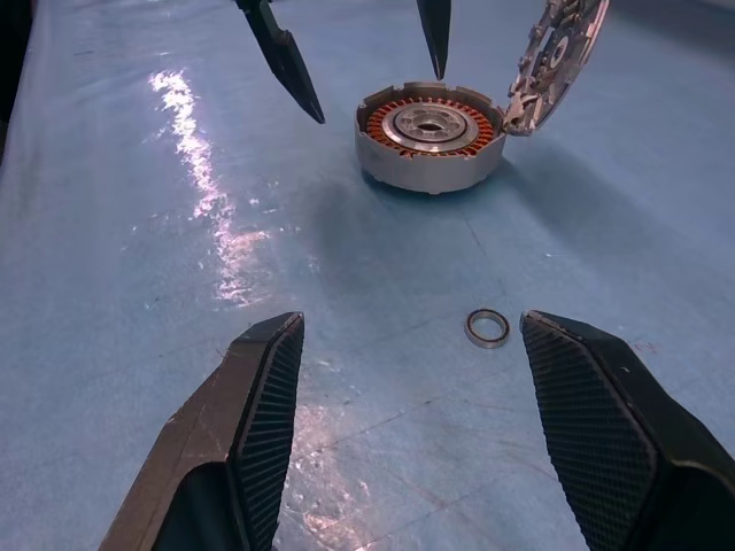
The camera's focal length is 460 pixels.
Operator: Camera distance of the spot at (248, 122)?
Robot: 34.2 cm
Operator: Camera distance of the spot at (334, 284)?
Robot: 22.8 cm
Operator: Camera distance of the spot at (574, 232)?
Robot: 25.4 cm
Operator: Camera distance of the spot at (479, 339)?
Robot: 20.2 cm
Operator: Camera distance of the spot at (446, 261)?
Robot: 24.0 cm
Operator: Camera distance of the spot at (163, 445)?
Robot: 6.5 cm
